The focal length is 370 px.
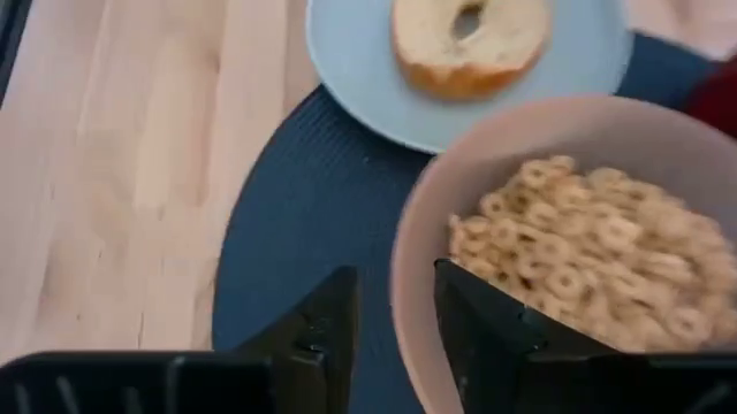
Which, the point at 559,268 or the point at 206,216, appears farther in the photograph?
the point at 206,216

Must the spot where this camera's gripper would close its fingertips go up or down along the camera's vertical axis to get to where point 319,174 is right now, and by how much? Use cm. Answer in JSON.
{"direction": "up", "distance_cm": 4.1}

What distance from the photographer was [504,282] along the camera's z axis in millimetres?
194

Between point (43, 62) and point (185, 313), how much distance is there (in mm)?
219

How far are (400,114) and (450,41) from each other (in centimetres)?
5.2

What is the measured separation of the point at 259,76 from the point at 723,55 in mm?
320

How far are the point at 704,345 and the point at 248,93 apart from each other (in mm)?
290

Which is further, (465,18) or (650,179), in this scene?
(465,18)

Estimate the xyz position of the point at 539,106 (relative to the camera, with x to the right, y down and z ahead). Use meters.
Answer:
(0.082, -0.049, 0.175)

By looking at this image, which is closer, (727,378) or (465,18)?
(727,378)

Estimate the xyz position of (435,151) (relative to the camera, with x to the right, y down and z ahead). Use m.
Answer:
(0.040, -0.034, 0.213)

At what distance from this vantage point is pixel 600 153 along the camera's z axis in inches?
7.47

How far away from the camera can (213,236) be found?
8.84 inches

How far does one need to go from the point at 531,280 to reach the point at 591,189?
0.060m

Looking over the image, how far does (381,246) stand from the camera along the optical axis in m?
0.219

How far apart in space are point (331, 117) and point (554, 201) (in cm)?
14.3

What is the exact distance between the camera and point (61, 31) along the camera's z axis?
0.275 m

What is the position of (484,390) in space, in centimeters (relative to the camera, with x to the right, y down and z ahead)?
(2.4, 3.6, 7.4)

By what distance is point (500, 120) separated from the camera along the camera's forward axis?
174mm

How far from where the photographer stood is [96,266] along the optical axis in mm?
220

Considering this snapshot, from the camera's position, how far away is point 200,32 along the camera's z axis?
272 mm

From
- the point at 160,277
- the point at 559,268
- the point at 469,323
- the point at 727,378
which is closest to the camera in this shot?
the point at 727,378

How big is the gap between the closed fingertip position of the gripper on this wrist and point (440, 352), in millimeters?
68

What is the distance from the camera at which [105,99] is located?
256 millimetres

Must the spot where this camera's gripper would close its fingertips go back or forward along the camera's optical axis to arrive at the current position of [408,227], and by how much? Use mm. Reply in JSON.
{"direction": "forward", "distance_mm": 49}

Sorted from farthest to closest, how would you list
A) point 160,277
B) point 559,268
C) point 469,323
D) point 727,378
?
point 160,277, point 559,268, point 469,323, point 727,378

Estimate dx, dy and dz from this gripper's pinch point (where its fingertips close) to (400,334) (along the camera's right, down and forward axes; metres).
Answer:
(0.002, 0.029, 0.033)
